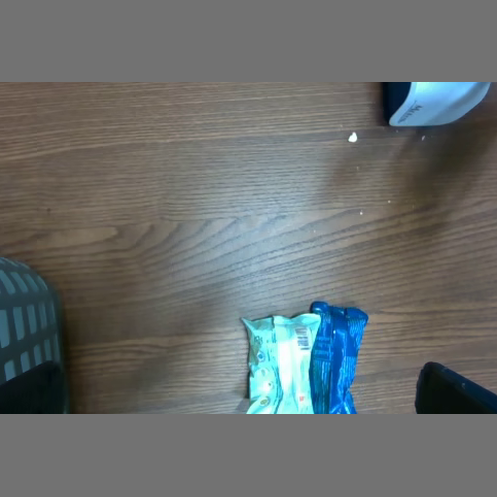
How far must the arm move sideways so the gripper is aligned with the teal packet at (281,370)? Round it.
right by 5 cm

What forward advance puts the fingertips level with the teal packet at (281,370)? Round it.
19 cm

